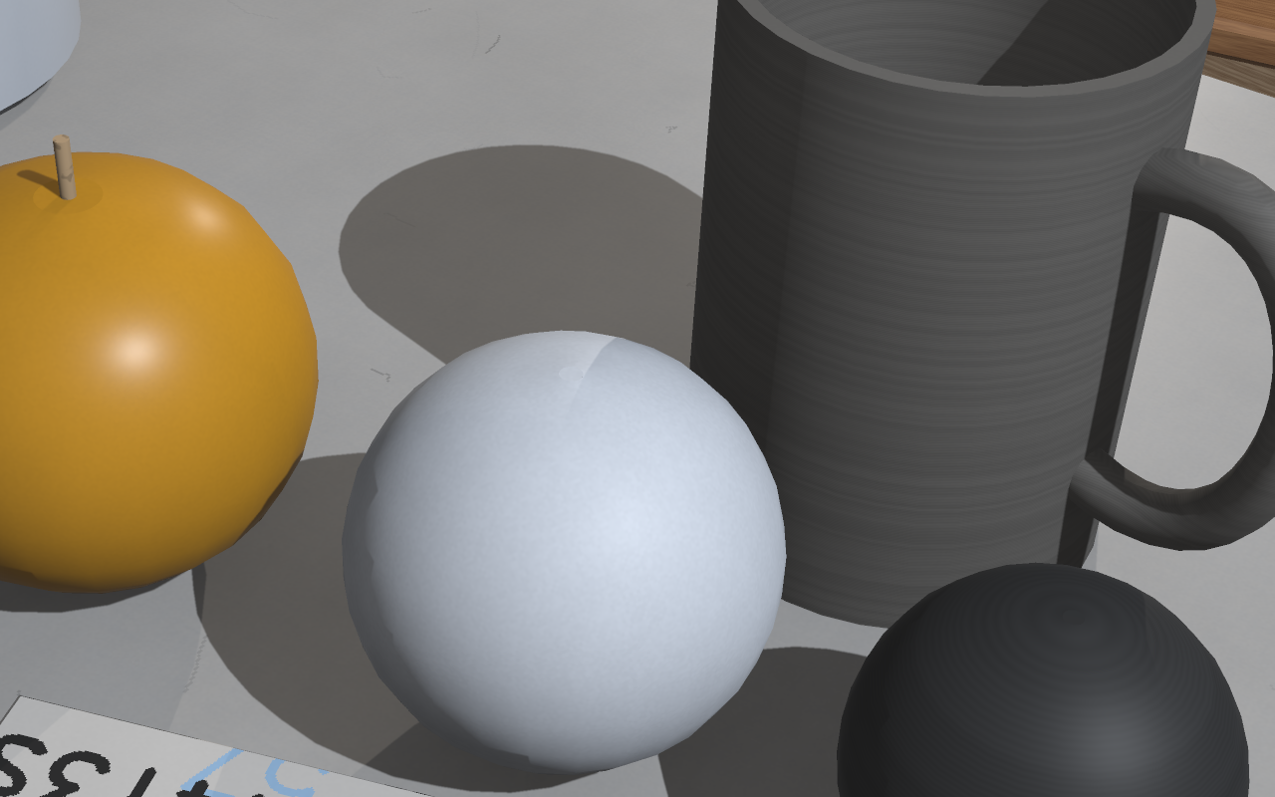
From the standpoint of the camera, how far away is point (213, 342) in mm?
336

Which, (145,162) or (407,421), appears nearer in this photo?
(407,421)

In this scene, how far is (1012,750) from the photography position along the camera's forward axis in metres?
0.28

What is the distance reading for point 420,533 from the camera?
12.06 inches

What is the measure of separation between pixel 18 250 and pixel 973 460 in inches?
5.95

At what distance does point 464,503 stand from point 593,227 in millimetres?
170

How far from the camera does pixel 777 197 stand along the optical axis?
0.34 meters

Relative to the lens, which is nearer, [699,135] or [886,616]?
[886,616]

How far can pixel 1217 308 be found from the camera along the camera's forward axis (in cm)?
45.3

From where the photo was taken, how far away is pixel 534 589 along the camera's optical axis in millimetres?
300

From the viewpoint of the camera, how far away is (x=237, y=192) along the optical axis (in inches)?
18.51

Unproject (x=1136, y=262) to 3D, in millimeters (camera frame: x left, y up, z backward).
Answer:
(-77, 21, -342)

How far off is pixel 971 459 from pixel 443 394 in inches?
3.46

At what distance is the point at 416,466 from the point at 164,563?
0.06 m

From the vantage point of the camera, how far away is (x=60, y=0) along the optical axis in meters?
0.49

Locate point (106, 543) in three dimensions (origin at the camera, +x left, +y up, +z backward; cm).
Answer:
(8.1, -2.2, -33.8)

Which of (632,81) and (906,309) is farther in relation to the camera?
(632,81)
